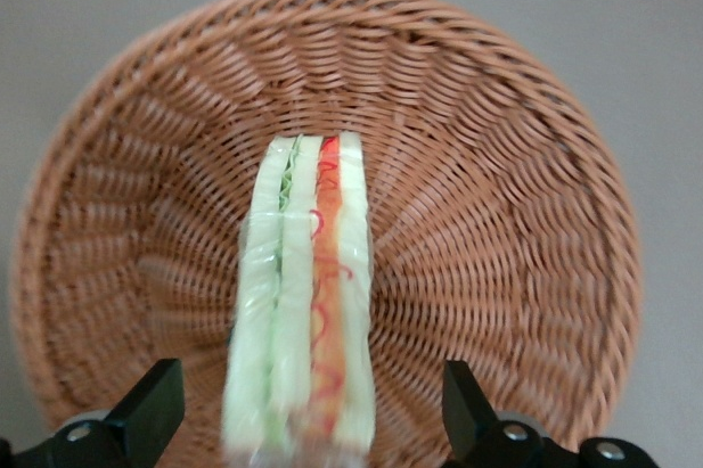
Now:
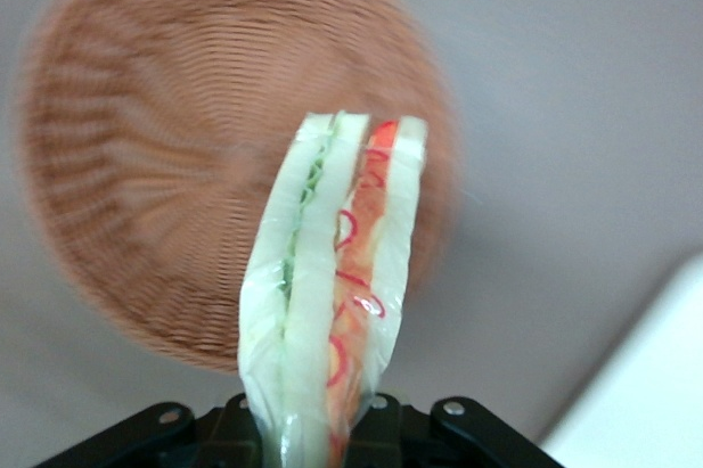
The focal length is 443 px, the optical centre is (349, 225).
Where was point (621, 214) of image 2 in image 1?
out of view
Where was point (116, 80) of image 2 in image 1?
[211, 133]
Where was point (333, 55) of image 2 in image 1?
[501, 208]
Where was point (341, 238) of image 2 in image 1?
moved
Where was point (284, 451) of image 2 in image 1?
moved
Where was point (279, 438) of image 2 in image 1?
moved
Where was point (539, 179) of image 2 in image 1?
[663, 413]
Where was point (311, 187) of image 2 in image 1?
moved
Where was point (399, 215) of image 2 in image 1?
moved
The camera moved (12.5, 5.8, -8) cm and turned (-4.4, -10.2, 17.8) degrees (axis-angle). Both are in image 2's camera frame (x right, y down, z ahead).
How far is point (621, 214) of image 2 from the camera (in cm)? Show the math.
In image 1: out of view, so can't triangulate
Depth by eye ≈ 31.3 cm
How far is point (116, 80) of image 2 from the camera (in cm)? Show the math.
In image 1: (211, 133)
Lens distortion: small
Corrected for the turn = (211, 133) rotated by (4.4, 10.2, -17.8) degrees = (266, 136)
Parallax in x = 266 - 116 = 150 px
Pixels from centre = 266 - 349 = -83 px
Depth = (focal length × move right - pixels from centre × move ahead) / parallax = (443 × 12.5 - (-83) × (-8)) / 150 = (5537.5 - 664) / 150 = 4873.5 / 150 = 32.5 cm
